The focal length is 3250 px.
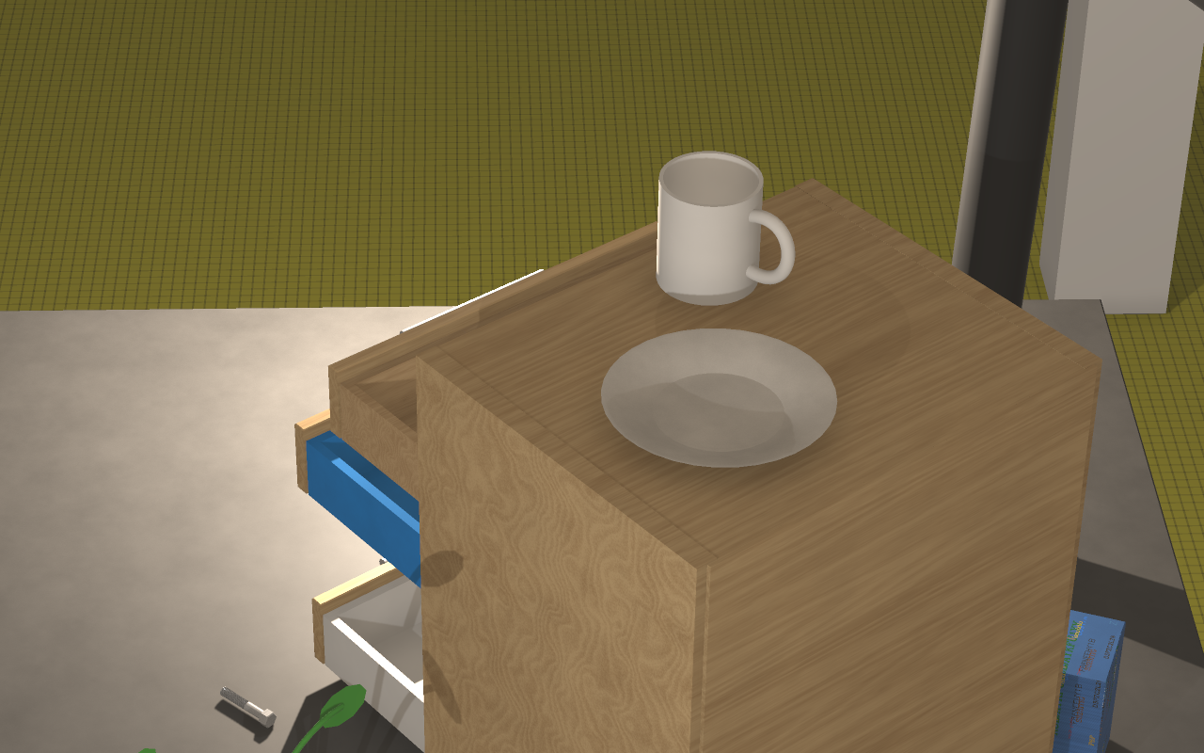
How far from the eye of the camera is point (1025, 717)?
8.080 ft

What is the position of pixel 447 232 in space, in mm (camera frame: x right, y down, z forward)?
(-214, -199, 4493)

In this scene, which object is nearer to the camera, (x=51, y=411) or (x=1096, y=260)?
(x=51, y=411)

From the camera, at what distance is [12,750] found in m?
2.604

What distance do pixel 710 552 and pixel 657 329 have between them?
255 mm

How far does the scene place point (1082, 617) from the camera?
2564 mm

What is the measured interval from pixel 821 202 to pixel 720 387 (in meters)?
0.259

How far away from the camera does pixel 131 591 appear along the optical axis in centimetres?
276.7

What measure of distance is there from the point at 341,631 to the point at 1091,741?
1.976 ft

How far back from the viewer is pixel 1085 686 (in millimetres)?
2510

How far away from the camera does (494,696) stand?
239.1 cm

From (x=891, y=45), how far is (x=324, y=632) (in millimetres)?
2480

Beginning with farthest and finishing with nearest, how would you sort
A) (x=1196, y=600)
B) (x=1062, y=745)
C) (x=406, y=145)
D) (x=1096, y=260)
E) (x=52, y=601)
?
1. (x=406, y=145)
2. (x=1096, y=260)
3. (x=1196, y=600)
4. (x=52, y=601)
5. (x=1062, y=745)

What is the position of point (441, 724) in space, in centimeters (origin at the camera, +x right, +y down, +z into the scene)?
(-12.2, 26.4, 247.5)

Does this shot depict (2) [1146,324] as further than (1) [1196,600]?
Yes

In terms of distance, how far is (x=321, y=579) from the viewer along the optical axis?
2.784 m

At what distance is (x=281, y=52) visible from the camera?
4.885m

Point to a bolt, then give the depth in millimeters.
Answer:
[249,707], 2636 millimeters

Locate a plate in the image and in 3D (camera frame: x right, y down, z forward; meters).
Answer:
(719,397), at (0.081, 0.015, 2.253)
